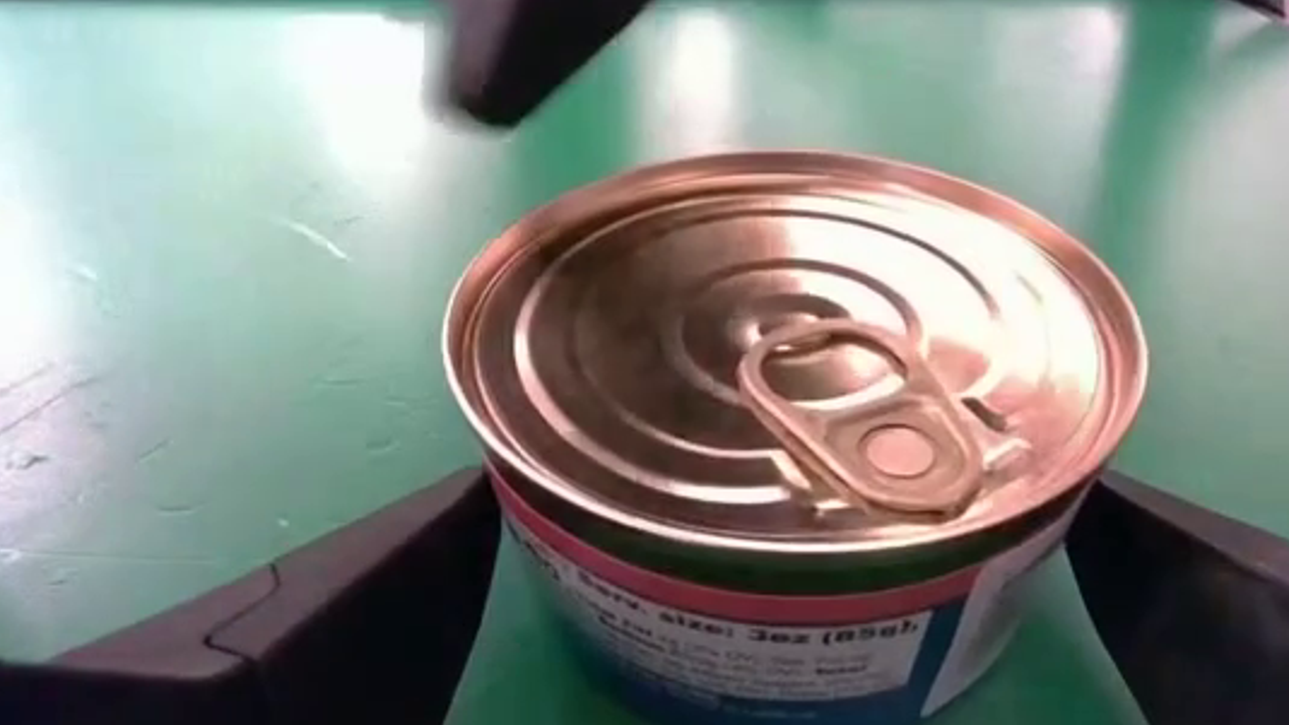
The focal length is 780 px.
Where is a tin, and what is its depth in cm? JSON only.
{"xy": [796, 360], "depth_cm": 8.8}
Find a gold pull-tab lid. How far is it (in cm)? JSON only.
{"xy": [887, 449], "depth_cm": 7.7}
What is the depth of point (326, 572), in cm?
7.3
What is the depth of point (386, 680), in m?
0.08
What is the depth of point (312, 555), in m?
0.08
